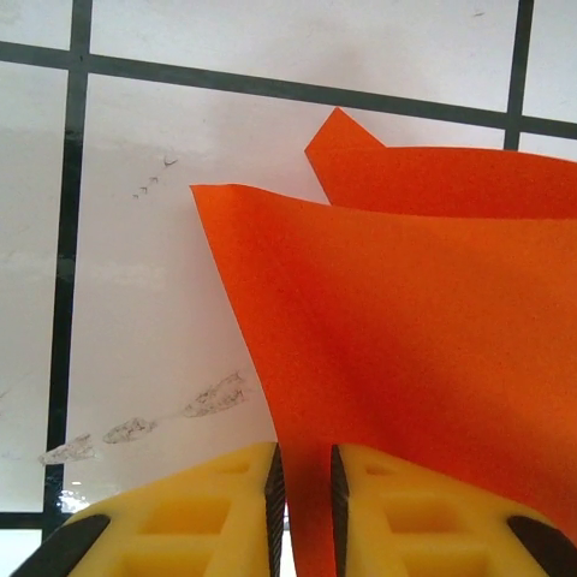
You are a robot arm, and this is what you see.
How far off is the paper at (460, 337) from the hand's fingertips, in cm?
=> Roughly 5 centimeters.
